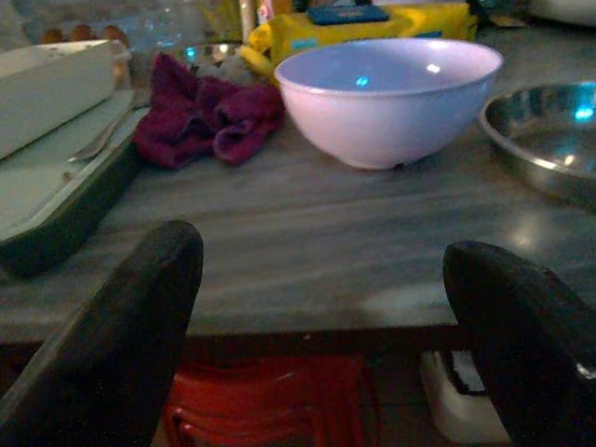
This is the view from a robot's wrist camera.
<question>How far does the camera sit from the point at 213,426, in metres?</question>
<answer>0.453</answer>
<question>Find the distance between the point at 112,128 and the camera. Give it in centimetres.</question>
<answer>28.5</answer>
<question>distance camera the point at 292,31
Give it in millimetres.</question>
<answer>392</answer>
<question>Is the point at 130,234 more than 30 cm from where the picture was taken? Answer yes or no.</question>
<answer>No</answer>
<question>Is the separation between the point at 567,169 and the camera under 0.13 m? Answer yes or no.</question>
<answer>No</answer>
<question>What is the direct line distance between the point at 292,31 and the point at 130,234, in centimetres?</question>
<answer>28.8</answer>
